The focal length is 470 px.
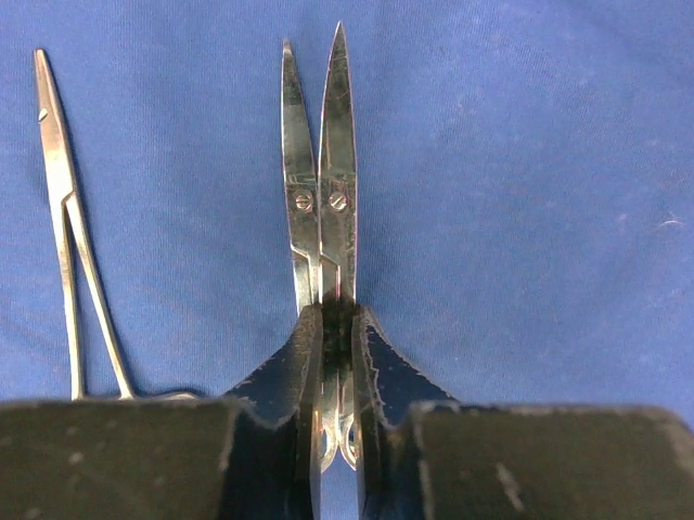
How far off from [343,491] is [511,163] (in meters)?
0.13

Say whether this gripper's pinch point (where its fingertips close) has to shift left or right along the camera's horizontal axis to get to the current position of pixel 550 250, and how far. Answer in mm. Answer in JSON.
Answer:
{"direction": "right", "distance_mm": 70}

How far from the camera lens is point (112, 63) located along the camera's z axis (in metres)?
0.14

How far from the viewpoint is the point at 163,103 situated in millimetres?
140

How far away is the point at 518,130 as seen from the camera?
0.15 metres

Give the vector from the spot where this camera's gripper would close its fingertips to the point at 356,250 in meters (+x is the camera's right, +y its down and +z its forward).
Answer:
(0.005, -0.020, -0.002)

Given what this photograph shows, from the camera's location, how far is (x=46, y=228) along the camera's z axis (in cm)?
14.5

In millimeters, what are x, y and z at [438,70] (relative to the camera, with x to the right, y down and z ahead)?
(28, -58, 144)

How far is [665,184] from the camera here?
156 millimetres

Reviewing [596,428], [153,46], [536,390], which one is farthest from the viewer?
[536,390]

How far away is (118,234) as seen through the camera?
146 millimetres

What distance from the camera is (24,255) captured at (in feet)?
0.48

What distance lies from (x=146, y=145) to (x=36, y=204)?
0.128 feet

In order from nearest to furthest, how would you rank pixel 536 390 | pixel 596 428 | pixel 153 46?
pixel 596 428
pixel 153 46
pixel 536 390

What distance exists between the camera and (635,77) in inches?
5.86

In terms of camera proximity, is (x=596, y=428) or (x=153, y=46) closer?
(x=596, y=428)

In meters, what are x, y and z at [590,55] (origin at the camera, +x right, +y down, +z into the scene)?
(0.076, -0.064, 0.147)

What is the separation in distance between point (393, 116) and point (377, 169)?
0.055 feet

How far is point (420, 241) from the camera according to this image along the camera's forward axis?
153 millimetres

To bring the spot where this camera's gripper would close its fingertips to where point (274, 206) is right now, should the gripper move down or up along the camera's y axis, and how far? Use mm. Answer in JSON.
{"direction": "up", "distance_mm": 34}

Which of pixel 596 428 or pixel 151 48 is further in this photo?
pixel 151 48

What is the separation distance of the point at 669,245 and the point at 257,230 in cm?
13.9

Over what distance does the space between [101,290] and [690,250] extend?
7.76 inches

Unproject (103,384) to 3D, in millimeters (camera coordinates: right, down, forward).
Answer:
(-81, 41, 154)

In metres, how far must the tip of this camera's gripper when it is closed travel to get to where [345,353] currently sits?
0.01

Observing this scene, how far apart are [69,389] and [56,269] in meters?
0.04

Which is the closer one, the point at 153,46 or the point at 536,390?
the point at 153,46
